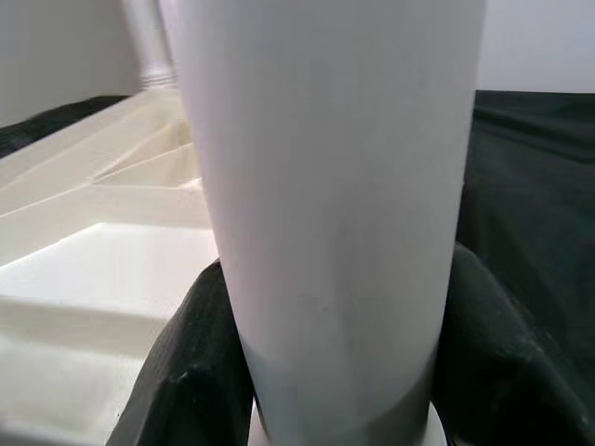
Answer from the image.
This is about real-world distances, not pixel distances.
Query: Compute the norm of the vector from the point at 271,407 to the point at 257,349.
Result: 1.3 cm
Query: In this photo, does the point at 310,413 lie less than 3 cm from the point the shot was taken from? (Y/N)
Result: N
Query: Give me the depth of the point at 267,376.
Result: 6.3 cm
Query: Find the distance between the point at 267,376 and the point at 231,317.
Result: 1.2 cm
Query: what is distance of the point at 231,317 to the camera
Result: 6.3 cm
